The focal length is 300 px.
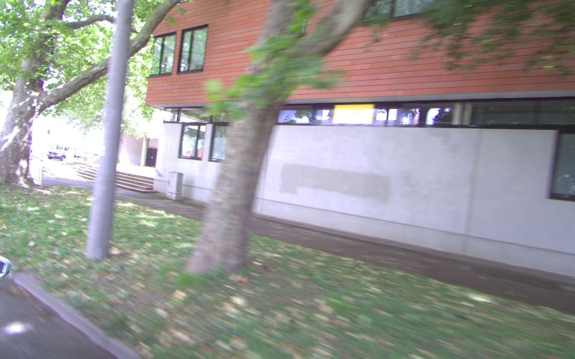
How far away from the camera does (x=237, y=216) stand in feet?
10.8

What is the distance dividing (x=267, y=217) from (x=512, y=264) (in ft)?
23.2

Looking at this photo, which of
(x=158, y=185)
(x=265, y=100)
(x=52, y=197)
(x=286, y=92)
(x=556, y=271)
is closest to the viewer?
(x=286, y=92)

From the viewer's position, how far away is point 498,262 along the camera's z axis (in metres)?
7.17

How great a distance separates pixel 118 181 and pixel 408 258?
5.96 metres

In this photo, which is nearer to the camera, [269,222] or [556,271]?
[556,271]

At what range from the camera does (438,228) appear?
25.9 ft

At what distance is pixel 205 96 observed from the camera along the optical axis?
241 centimetres

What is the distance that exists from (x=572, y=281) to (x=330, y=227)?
5.72 meters

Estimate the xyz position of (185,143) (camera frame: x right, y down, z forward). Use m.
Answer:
(-4.72, -1.94, 13.45)

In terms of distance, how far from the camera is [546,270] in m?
6.74

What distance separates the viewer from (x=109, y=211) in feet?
12.5

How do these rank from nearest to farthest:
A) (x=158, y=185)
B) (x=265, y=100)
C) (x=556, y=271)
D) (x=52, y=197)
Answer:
1. (x=265, y=100)
2. (x=556, y=271)
3. (x=52, y=197)
4. (x=158, y=185)

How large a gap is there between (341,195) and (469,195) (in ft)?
11.3

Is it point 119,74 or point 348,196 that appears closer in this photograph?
point 119,74

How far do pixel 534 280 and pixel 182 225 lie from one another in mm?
7466

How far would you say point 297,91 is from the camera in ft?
6.85

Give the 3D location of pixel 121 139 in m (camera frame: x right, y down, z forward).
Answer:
(-2.19, -0.61, 3.86)

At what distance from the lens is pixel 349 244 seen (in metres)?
7.52

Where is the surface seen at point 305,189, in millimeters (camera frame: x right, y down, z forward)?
(563, 58, 10024)

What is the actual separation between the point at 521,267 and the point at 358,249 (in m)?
3.79

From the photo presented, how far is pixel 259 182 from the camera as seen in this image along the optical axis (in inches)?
131

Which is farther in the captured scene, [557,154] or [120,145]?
[557,154]
